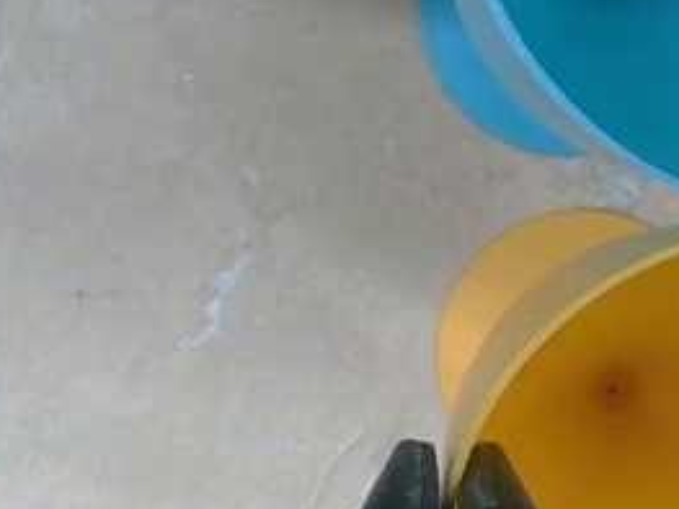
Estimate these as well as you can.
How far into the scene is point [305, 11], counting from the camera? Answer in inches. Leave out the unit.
11.3

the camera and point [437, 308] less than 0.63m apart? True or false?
true

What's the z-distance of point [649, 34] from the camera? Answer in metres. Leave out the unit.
0.205

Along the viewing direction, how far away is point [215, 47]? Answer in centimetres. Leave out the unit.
28.8

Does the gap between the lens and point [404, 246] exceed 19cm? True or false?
true

